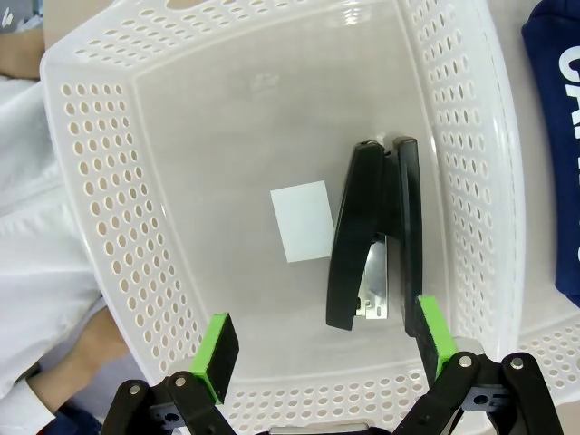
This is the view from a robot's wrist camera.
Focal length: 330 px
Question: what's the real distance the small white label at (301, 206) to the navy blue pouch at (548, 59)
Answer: Roughly 18.9 cm

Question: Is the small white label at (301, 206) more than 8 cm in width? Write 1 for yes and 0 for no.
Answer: 0

